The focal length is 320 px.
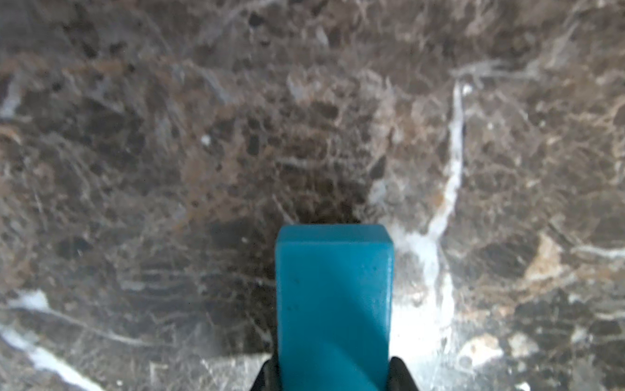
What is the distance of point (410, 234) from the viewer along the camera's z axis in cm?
9.7

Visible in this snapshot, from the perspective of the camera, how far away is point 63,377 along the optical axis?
0.106 metres

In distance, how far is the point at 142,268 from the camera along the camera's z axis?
0.099 m

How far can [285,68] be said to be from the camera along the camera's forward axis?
0.289 ft

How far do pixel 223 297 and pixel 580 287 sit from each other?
11.8 centimetres

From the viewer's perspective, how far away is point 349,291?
78mm

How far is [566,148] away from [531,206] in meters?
0.019

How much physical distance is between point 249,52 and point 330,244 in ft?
0.175

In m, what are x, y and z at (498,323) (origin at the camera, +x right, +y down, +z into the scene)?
(0.063, 0.040, 0.104)

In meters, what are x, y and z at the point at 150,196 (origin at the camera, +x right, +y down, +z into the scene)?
(-0.047, 0.000, 0.095)

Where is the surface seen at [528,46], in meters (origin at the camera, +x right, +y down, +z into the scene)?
(0.062, -0.040, 0.087)

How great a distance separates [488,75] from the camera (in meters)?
0.089

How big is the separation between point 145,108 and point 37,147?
1.28 inches

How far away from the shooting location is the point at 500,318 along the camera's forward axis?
0.340 feet

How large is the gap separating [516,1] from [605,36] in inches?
1.12

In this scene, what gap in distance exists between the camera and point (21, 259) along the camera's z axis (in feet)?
0.323

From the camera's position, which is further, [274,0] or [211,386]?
[211,386]

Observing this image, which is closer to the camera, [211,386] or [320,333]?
[320,333]

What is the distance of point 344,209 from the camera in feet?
0.314

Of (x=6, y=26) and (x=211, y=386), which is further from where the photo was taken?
(x=211, y=386)

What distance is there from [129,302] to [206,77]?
0.069 m
